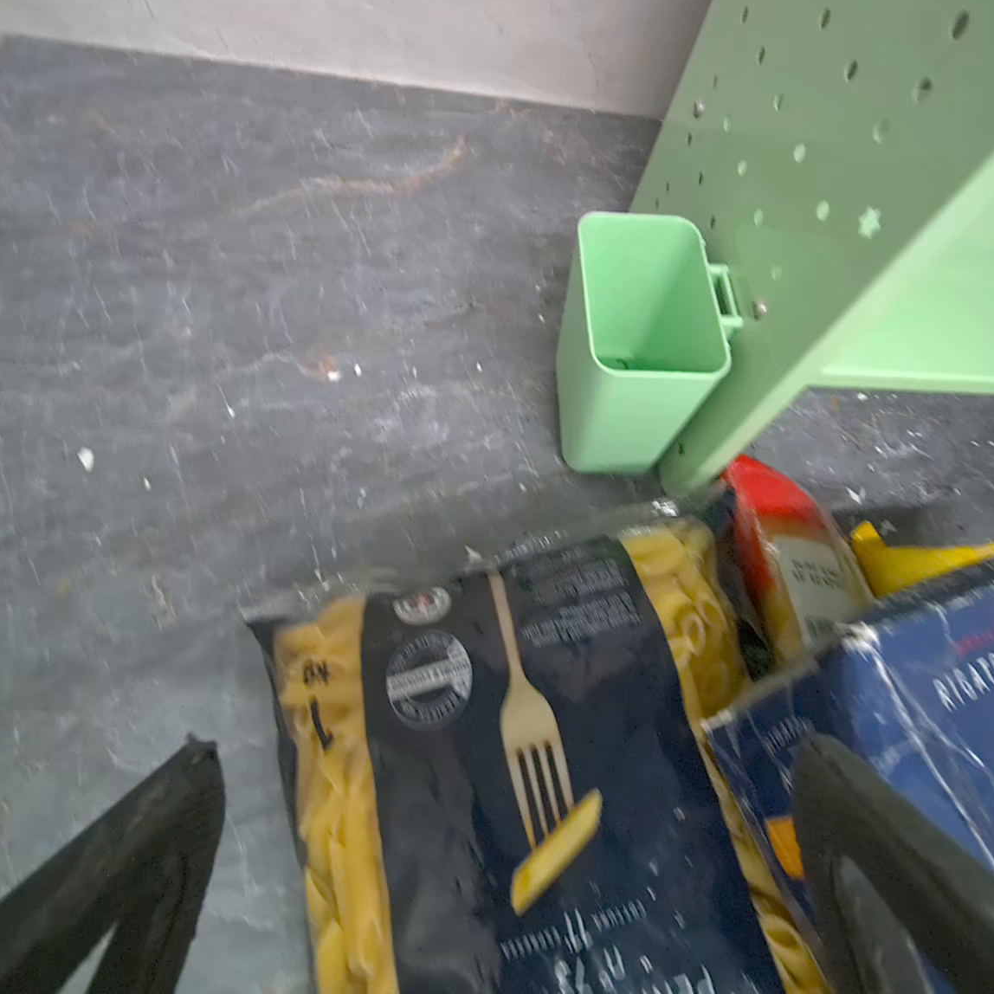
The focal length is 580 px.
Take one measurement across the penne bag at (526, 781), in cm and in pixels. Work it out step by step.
Physical span ≈ 14.6 cm
Edge pixels: (294, 823), (707, 750)
Apparent span = √((707 - 294)² + (823 - 750)²) = 419 px
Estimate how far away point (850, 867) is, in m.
0.082
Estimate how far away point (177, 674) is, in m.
0.261
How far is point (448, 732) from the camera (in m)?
0.197
